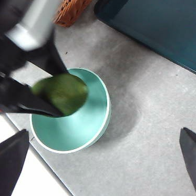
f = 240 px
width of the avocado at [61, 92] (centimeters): 5.6
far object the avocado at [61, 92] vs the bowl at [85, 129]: bowl
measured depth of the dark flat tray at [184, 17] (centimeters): 37.5
